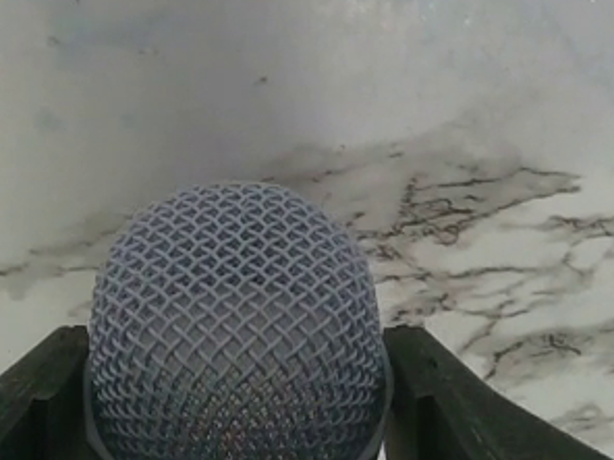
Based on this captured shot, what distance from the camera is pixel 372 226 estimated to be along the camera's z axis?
175mm

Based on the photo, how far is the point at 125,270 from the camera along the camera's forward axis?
12.4 cm

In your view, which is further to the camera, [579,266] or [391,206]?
[579,266]

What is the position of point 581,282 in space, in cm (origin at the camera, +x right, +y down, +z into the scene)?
(6.6, 1.3, 19.7)

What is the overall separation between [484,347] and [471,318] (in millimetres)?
11

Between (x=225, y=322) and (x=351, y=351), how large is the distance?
0.064ft

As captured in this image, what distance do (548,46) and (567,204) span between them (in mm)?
40

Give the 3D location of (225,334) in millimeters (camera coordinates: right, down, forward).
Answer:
(-12, 15, 116)

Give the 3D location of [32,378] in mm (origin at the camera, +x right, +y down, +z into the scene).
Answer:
(-39, 21, 113)

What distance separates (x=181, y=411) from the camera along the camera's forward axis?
0.115 metres

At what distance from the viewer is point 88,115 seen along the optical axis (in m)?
0.146

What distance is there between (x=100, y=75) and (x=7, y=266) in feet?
0.152

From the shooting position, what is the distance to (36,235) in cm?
15.9

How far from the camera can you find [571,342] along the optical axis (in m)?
0.209

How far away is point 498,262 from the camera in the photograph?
18.7 cm

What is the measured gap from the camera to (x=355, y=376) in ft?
0.397

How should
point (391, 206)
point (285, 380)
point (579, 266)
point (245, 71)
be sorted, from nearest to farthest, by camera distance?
1. point (285, 380)
2. point (245, 71)
3. point (391, 206)
4. point (579, 266)

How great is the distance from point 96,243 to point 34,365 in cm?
4.8

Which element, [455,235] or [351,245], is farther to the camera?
[455,235]

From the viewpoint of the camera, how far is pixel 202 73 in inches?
5.75

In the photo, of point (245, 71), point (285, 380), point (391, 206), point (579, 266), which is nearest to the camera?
point (285, 380)

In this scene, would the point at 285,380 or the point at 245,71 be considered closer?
the point at 285,380
